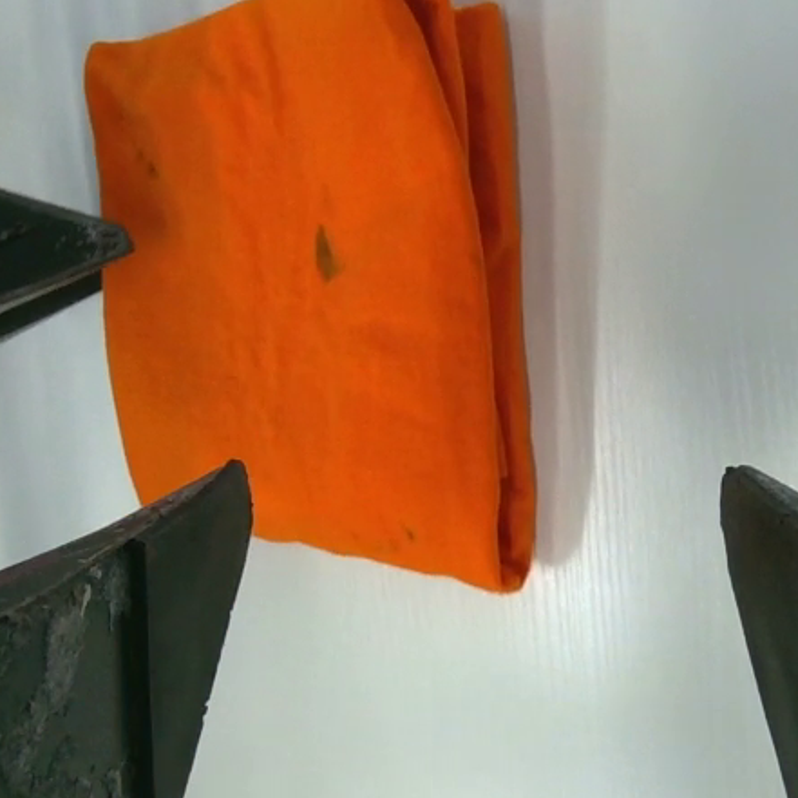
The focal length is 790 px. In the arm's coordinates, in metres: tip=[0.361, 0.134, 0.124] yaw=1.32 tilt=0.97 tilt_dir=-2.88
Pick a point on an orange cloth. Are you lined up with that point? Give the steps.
Orange cloth: at (304, 120)
Where the gripper would land if it went straight down: (695, 423)
Offset right in the image ≈ -0.137 m
Offset up in the image ≈ 0.101 m
Image right, in the arm's axes = (cos(yaw), sin(yaw)) = (cos(1.32), sin(1.32)) = (0.248, 0.969)
Image up, in the arm's axes = (-sin(yaw), cos(yaw)) = (-0.969, 0.248)
Move = offset right * image right + offset up * image up = -0.137 * (0.248, 0.969) + 0.101 * (-0.969, 0.248) = (-0.132, -0.108) m
Goal = tip + move = (0.361, 0.134) + (-0.132, -0.108) = (0.229, 0.026) m
Length of the move = sqrt((-0.132)^2 + (-0.108)^2) = 0.171 m
Lined up (within 0.02 m)? 0.171 >= 0.02, so no
